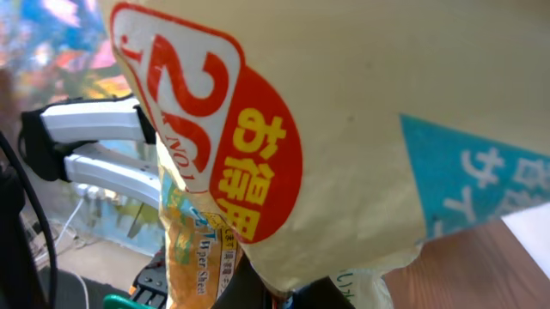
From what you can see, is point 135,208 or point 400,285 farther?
point 135,208

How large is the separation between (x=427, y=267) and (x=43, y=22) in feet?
5.24

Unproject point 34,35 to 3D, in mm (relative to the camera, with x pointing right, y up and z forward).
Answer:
(-992, 493, 1154)

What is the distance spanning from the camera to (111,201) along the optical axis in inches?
58.42

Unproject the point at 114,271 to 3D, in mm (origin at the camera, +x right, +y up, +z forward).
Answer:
(-787, -591, 1379)

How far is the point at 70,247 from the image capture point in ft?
4.76

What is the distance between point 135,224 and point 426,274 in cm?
142.1

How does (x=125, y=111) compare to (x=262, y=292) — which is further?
(x=125, y=111)

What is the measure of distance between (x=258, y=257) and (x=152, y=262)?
470mm

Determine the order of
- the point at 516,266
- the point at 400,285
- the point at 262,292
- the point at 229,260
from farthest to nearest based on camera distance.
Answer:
the point at 516,266 > the point at 400,285 > the point at 229,260 > the point at 262,292

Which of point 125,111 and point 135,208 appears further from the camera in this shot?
point 135,208

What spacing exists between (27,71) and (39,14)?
25.3 cm

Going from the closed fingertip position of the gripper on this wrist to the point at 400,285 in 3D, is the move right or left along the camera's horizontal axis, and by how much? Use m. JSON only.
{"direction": "right", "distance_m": 0.254}

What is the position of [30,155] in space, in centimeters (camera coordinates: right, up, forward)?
(-39.6, -0.4, 45.1)

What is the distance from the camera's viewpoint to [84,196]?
149.9 cm

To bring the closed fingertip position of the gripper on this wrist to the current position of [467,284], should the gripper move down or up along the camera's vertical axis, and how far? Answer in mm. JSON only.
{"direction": "down", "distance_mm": 244}

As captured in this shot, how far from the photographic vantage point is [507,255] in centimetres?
69.7

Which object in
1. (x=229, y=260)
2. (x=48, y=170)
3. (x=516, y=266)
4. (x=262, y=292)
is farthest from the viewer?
(x=516, y=266)

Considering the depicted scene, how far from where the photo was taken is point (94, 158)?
460 millimetres

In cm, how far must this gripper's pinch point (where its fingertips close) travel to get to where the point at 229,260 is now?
2.1

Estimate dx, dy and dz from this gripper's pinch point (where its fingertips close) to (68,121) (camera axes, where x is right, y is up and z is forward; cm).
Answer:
(-31.5, 8.4, 33.2)

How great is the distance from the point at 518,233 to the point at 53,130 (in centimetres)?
112.2

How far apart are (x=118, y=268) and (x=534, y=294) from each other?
1586 millimetres

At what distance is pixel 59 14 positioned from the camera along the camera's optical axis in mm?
1124

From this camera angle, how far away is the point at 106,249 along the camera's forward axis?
1.48 m

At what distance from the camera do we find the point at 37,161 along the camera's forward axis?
0.45 m

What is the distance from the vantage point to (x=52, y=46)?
3.825 ft
